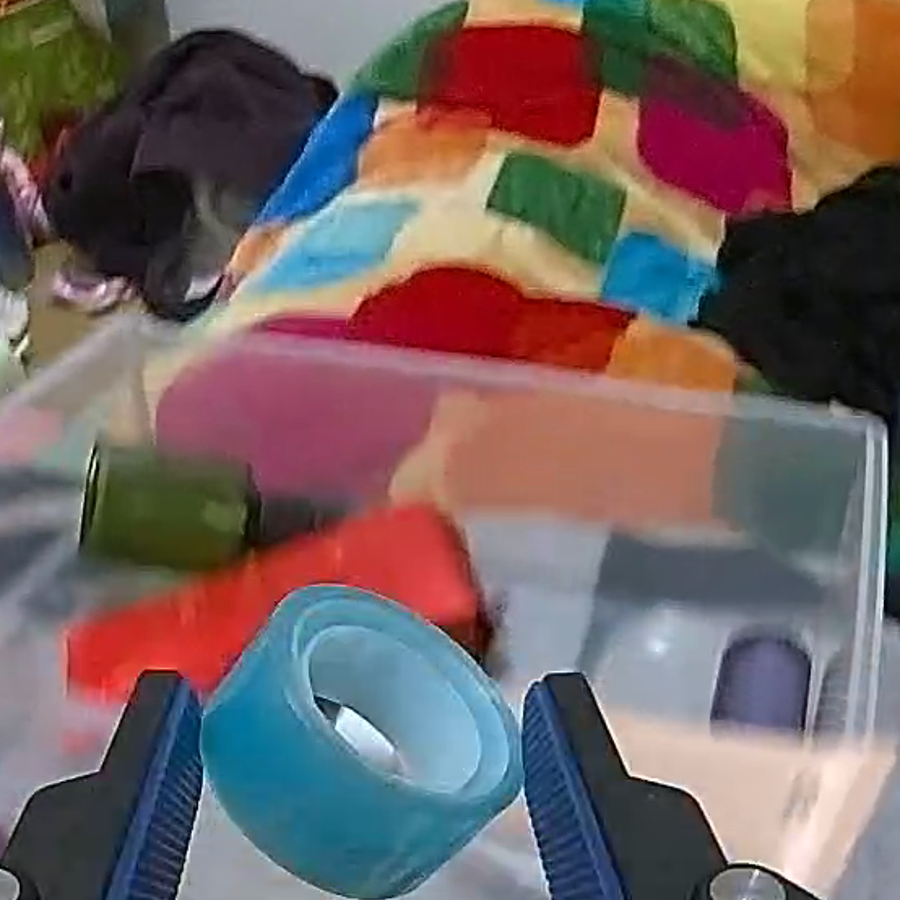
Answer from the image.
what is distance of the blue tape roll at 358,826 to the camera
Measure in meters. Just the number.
0.110
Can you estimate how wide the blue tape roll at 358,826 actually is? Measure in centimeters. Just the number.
3.5
